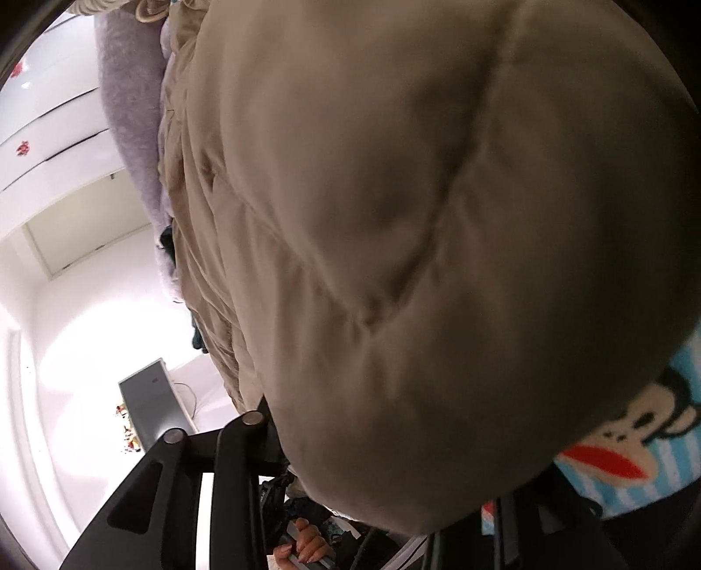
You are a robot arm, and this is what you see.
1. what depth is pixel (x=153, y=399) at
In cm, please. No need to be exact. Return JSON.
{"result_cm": 147}
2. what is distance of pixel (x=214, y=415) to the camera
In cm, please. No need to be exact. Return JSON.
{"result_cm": 161}
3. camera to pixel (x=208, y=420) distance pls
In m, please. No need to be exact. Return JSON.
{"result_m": 1.57}
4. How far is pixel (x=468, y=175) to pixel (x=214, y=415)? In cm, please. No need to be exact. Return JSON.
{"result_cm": 199}
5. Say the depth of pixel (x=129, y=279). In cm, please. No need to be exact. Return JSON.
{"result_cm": 200}
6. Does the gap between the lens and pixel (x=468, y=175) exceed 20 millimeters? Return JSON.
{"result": true}
